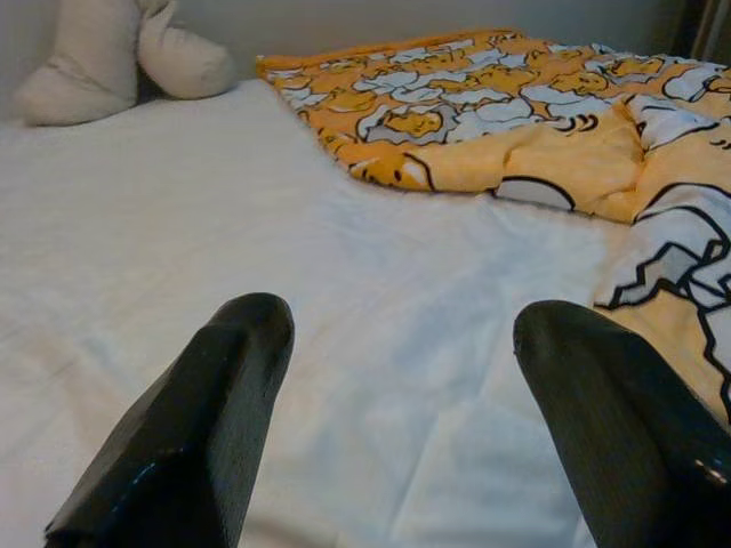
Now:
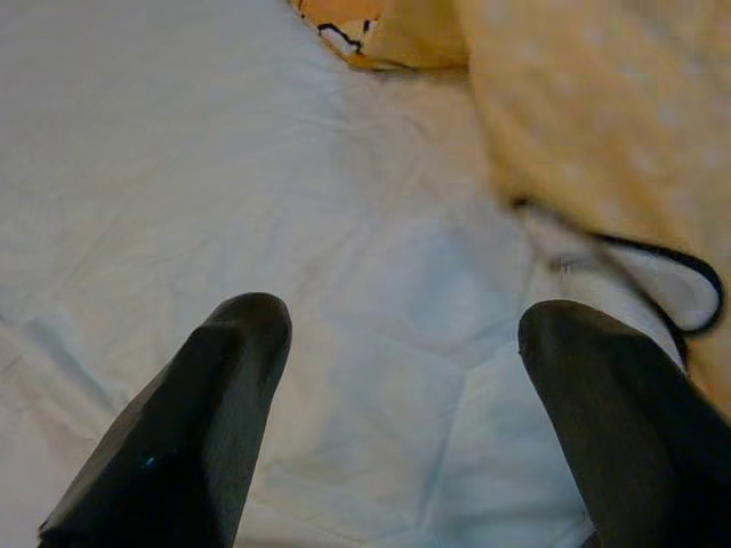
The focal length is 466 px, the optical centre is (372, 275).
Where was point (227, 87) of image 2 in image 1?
[270, 196]
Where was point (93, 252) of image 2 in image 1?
[142, 298]
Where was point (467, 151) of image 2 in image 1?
[454, 257]
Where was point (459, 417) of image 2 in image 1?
[432, 445]
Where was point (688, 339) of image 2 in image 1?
hidden
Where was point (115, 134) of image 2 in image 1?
[173, 218]
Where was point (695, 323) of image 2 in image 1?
hidden
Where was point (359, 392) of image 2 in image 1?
[352, 416]
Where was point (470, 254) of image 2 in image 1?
[450, 326]
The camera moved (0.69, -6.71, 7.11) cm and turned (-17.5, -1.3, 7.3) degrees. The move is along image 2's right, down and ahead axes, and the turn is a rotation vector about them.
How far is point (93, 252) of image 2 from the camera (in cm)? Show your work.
Match in image 1: (142, 298)
Lens distortion: small
With the camera's turn undone = (142, 298) rotated by (17.5, 1.3, -7.3) degrees = (146, 183)
Disparity in y = 183 - 252 = -69 px
Pixels from centre = 183 - 275 = -92 px
Depth = (focal length * move down - pixels from centre * move ahead) / disparity = (466 * (-6.71) - (-92) * 7.11) / (-69) = (-3126.86 - (-654.12)) / (-69) = -2472.74 / (-69) = 35.8 cm
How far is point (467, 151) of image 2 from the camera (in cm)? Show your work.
Match in image 1: (454, 257)
Lens distortion: small
With the camera's turn undone = (454, 257) rotated by (17.5, 1.3, -7.3) degrees = (458, 96)
Disparity in y = 96 - 151 = -55 px
Pixels from centre = 96 - 275 = -179 px
Depth = (focal length * move down - pixels from centre * move ahead) / disparity = (466 * (-6.71) - (-179) * 7.11) / (-55) = (-3126.86 - (-1272.69)) / (-55) = -1854.17 / (-55) = 33.7 cm
